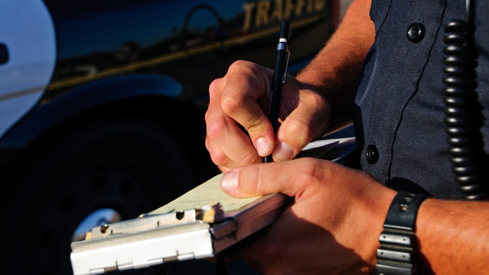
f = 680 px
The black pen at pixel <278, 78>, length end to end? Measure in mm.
131
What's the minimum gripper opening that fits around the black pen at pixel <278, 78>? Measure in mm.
10
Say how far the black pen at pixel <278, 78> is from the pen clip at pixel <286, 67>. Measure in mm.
17
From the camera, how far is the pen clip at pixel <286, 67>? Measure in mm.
640
